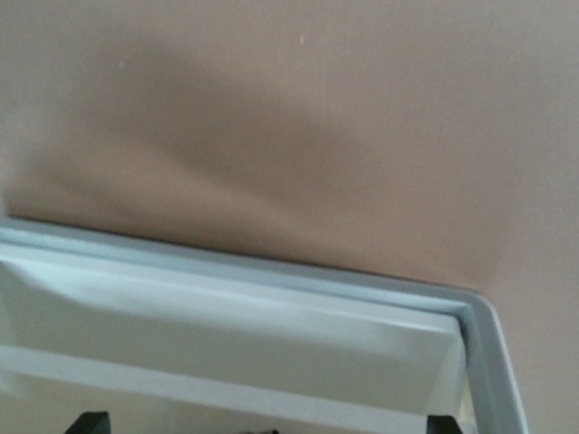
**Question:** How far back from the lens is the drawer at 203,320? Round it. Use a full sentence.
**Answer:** The distance between the lens and the drawer at 203,320 is 29 cm.

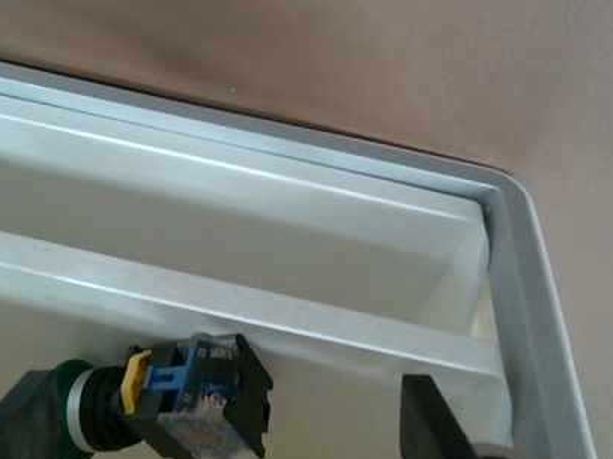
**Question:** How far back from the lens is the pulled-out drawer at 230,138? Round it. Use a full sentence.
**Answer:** The distance between the lens and the pulled-out drawer at 230,138 is 23 cm.

